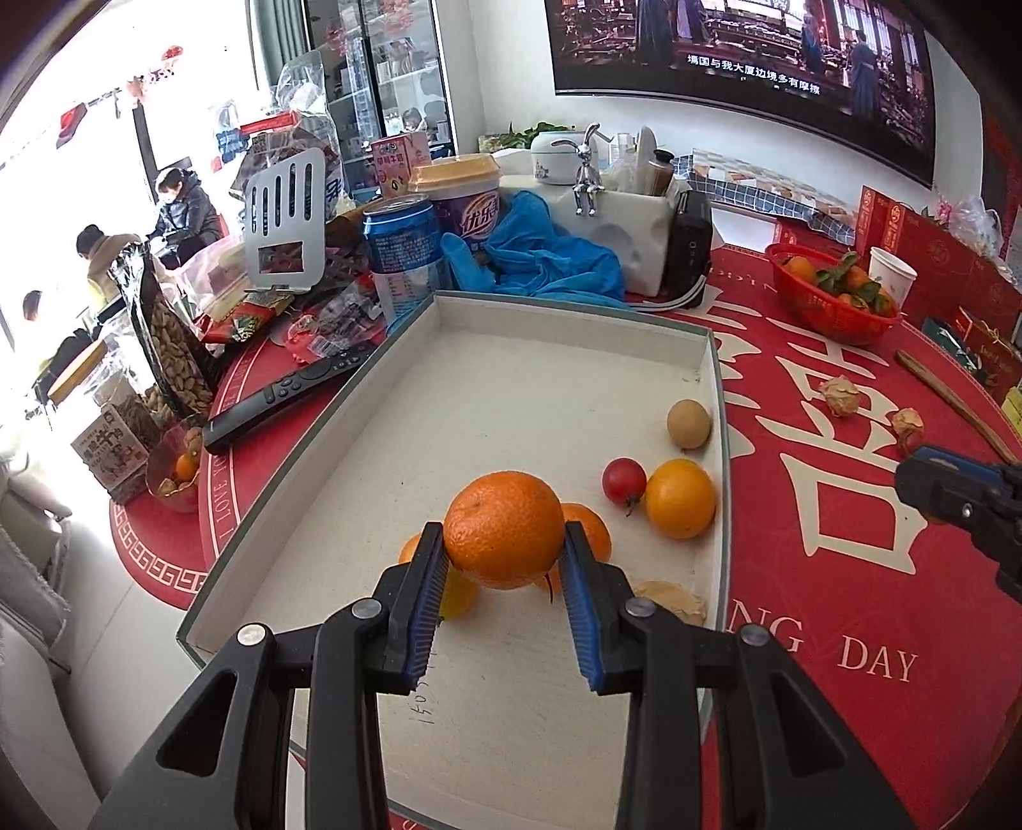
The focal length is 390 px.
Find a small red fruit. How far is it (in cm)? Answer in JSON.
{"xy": [623, 480], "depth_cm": 17.4}
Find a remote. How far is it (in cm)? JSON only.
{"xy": [287, 395], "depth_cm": 25.8}
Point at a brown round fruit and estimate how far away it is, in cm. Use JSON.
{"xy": [690, 424], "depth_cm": 19.3}
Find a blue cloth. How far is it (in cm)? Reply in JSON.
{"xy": [542, 255], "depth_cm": 28.5}
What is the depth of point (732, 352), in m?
0.269
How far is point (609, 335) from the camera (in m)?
0.263
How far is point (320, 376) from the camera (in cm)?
27.1
